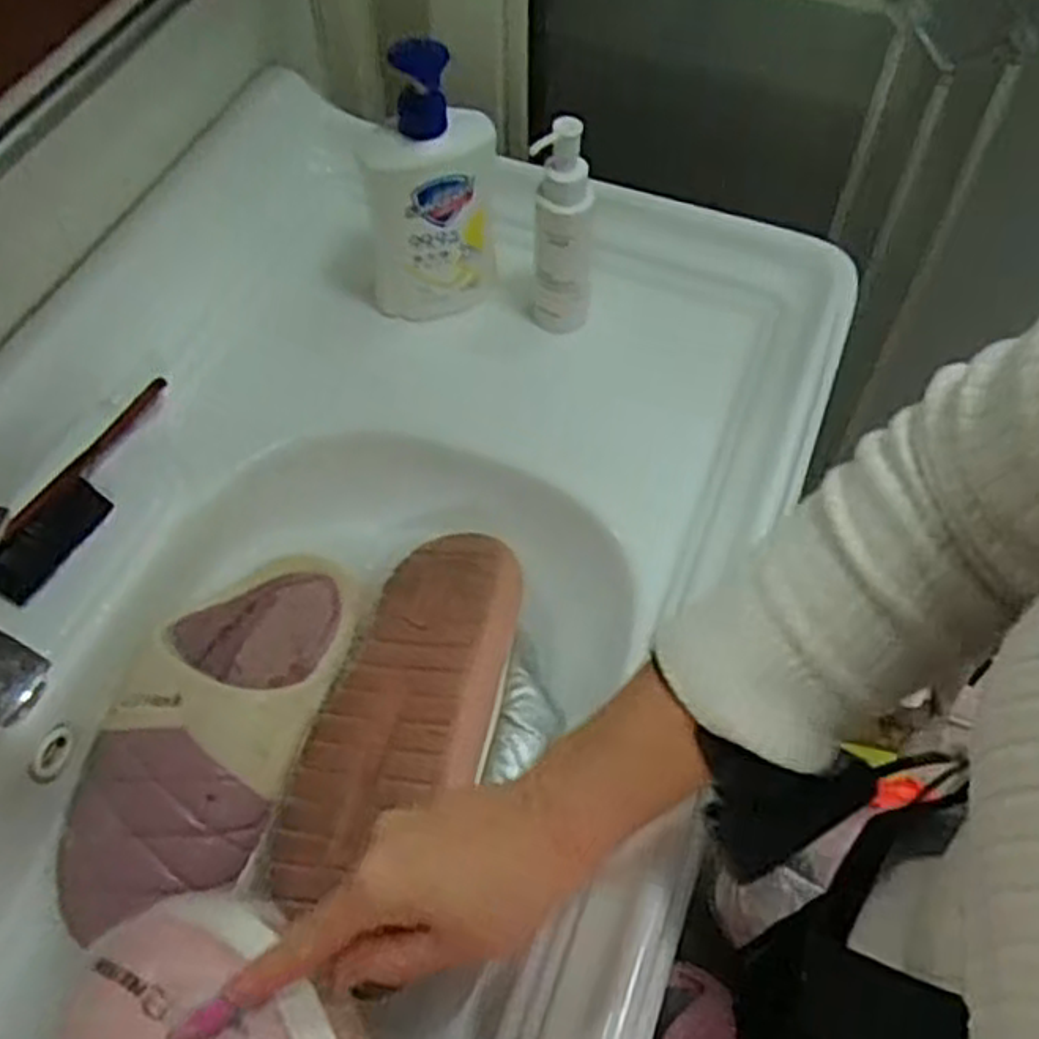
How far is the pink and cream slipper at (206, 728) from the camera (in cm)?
58.9
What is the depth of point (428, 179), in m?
0.631
